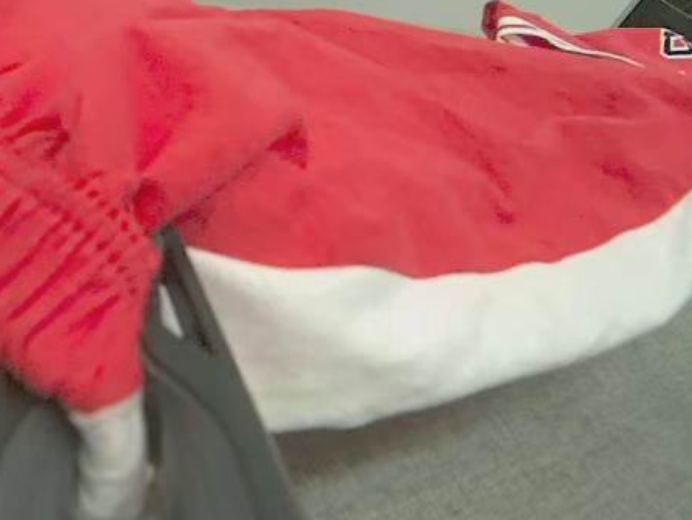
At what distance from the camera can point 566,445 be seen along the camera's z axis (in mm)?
231

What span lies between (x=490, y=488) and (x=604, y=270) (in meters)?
0.07

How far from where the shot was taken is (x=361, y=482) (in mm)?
179

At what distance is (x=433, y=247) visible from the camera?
193 millimetres

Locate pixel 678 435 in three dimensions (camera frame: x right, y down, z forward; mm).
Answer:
(94, 51, 266)

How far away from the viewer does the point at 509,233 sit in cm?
21.7

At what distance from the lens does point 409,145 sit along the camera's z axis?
0.699 ft

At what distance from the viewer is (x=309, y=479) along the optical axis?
0.17m

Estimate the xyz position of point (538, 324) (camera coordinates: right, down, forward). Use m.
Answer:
(0.043, 0.015, 0.201)

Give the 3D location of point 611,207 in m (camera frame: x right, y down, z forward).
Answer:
(0.072, -0.016, 0.247)

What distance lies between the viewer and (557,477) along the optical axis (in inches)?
8.59

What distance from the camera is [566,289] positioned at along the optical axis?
0.704 ft

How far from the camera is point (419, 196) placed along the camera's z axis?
0.20 m
